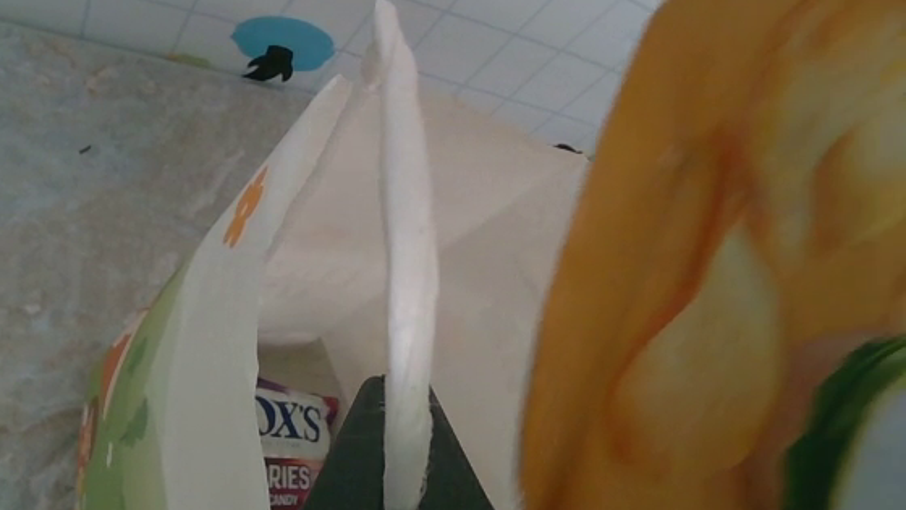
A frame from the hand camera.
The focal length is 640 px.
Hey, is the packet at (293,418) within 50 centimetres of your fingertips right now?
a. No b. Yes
b. Yes
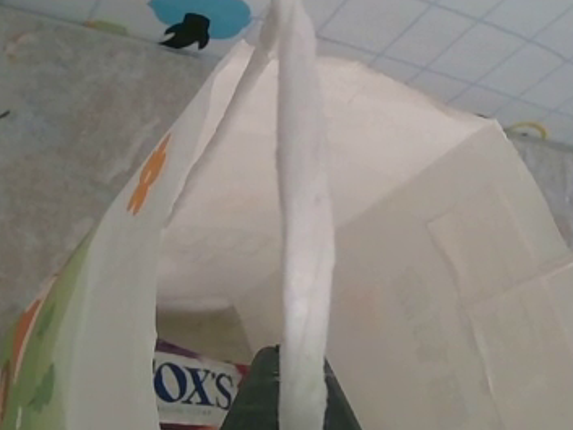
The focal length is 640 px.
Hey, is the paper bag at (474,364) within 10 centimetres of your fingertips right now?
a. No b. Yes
a. No
